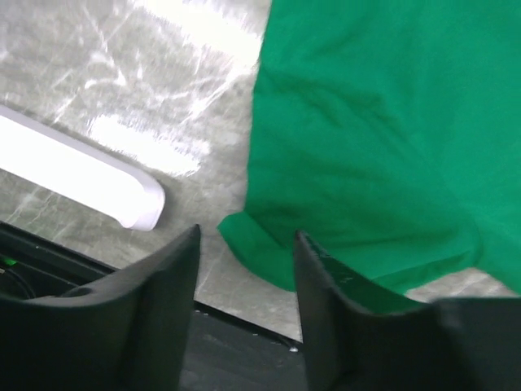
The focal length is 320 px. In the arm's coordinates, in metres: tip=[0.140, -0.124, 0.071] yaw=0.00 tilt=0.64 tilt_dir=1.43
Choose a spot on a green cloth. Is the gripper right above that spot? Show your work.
Green cloth: at (386, 152)
Spot straight below the gripper: (240, 200)
Error right in the image ≈ 0.095 m
Error up in the image ≈ 0.032 m
Image right, in the arm's axes = (cos(yaw), sin(yaw)) = (cos(0.00), sin(0.00)) = (1.000, 0.000)
Image up, in the arm's axes = (-sin(yaw), cos(yaw)) = (0.000, 1.000)
Move = error right × image right + error up × image up = 0.095 × (1.000, 0.000) + 0.032 × (0.000, 1.000) = (0.095, 0.032) m
Goal = tip + move = (0.140, -0.124) + (0.095, 0.032) = (0.235, -0.092) m
Distance to move = √(0.095² + 0.032²) = 0.100 m
Lined up (within 0.02 m)? 0.100 ≥ 0.02, so no
